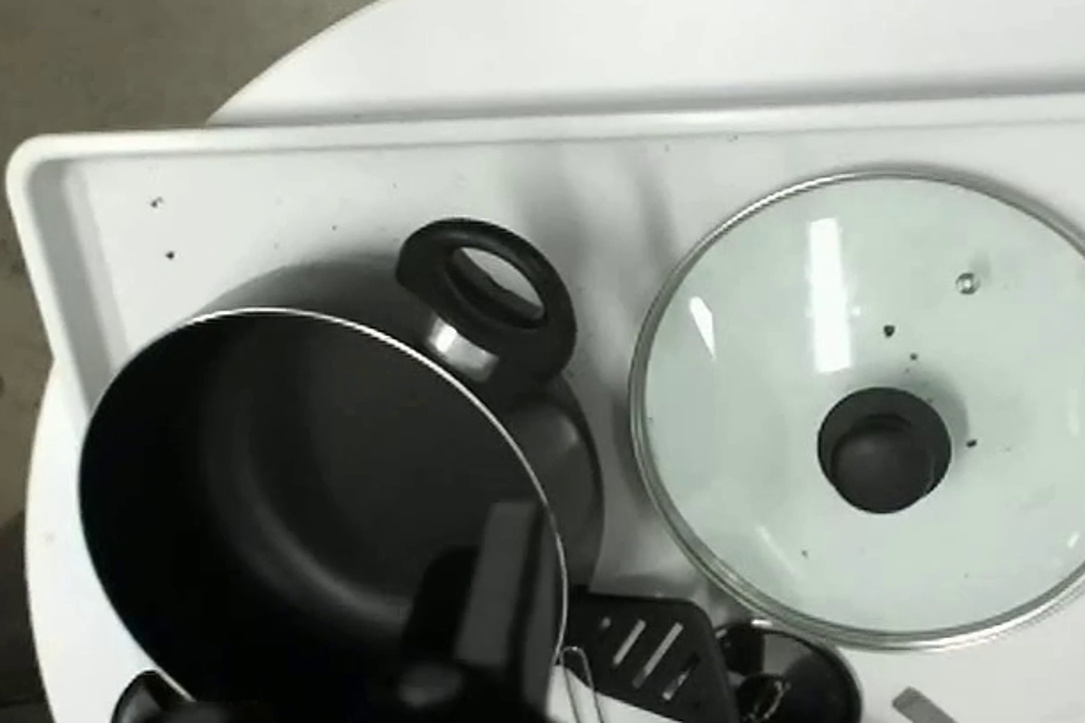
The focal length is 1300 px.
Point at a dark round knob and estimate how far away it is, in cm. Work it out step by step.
Pixel: (888, 444)
Endpoints: (838, 403), (928, 493)
Size in the image = sqrt((928 - 838)^2 + (493 - 403)^2) = 127 px
Physical size ≈ 5.7 cm
Depth = focal length * physical size / size in the image = 1300 * 5.7 / 127 = 58.3 cm
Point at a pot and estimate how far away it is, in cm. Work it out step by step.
Pixel: (320, 427)
Endpoints: (87, 546), (567, 386)
Size in the image = sqrt((567 - 87)^2 + (546 - 386)^2) = 506 px
Physical size ≈ 24.8 cm
Depth = focal length * physical size / size in the image = 1300 * 24.8 / 506 = 63.7 cm
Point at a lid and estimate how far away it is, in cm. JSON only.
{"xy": [895, 370], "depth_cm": 61.5}
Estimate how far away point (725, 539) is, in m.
0.672
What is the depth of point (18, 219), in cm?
65.5
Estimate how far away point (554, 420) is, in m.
0.593
